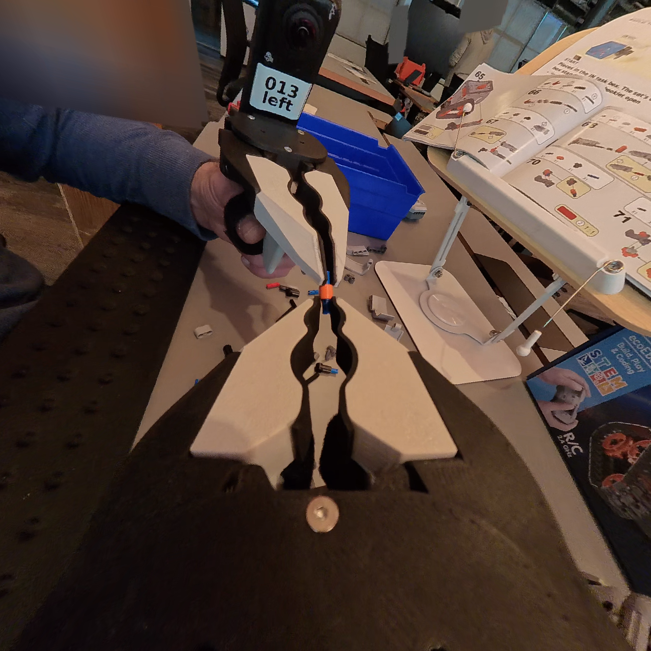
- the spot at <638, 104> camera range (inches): 10.3
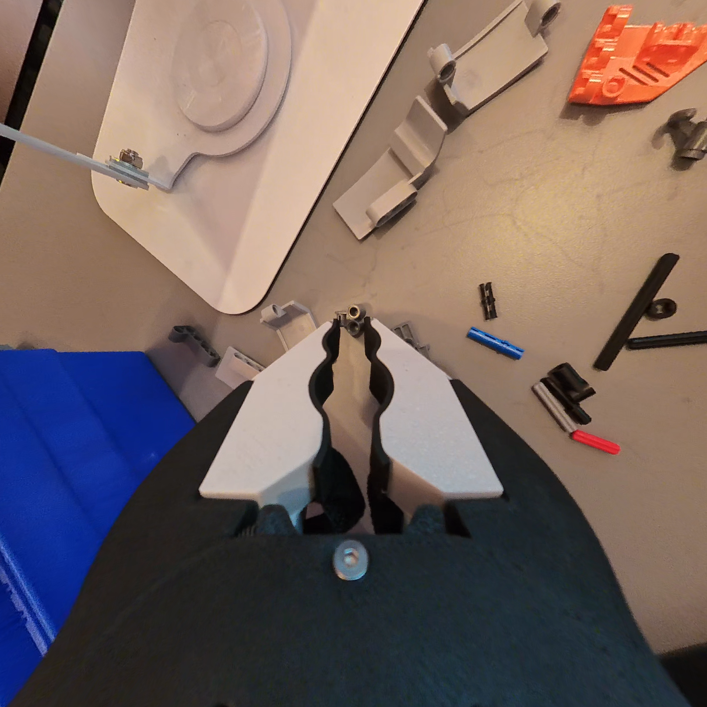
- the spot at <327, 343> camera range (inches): 4.6
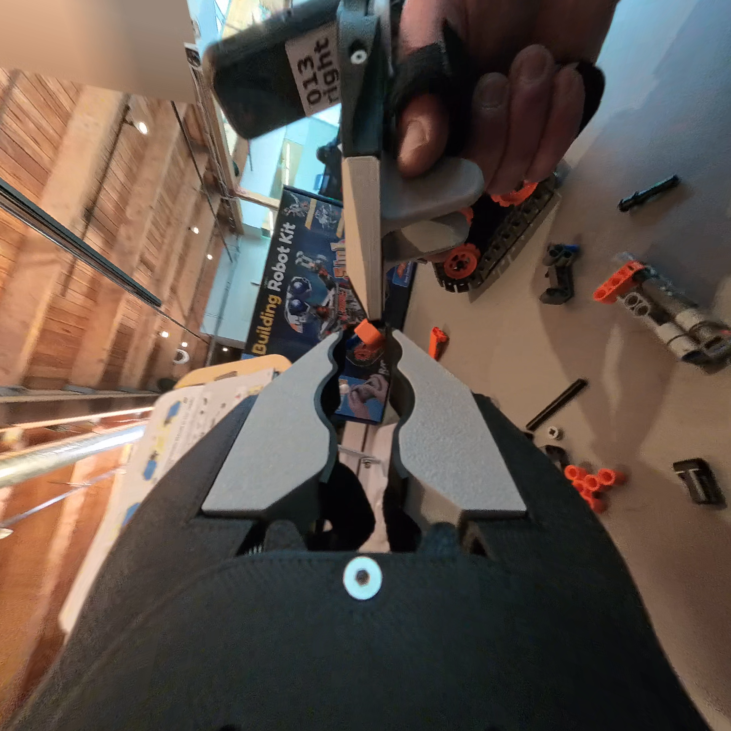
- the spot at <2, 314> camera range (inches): 106.4
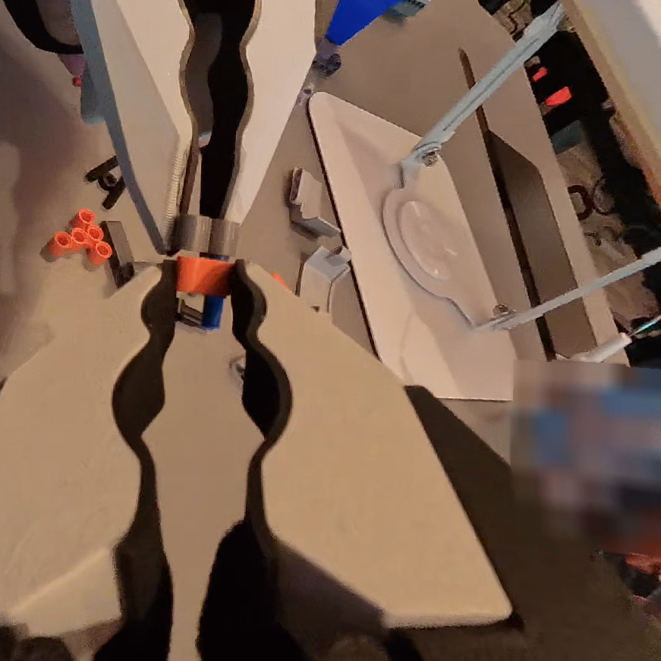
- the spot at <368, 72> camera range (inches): 20.4
